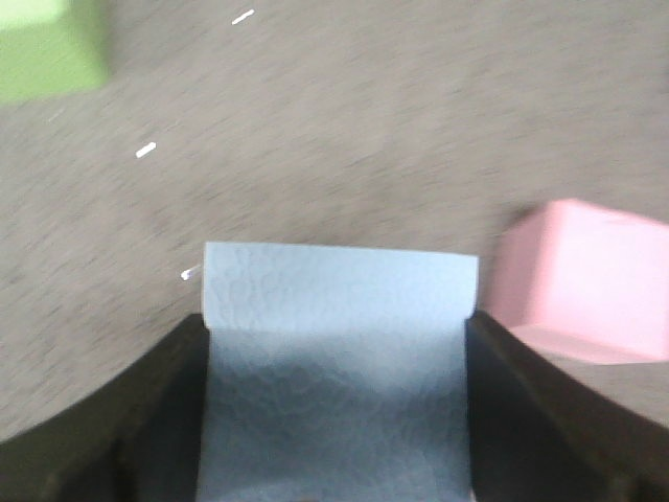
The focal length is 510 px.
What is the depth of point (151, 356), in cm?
9.4
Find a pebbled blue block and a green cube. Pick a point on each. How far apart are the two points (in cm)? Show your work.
Pebbled blue block: pixel (338, 387), depth ≈ 10.6 cm
Green cube: pixel (52, 39), depth ≈ 26.9 cm
Gap across the image ≈ 19.8 cm
Depth gap = 26.9 - 10.6 = 16.3 cm
Distance = √(gap across the image² + depth gap²) = √(19.8² + 16.3²) = 25.6 cm
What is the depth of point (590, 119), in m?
0.324
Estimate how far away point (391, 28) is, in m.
0.340
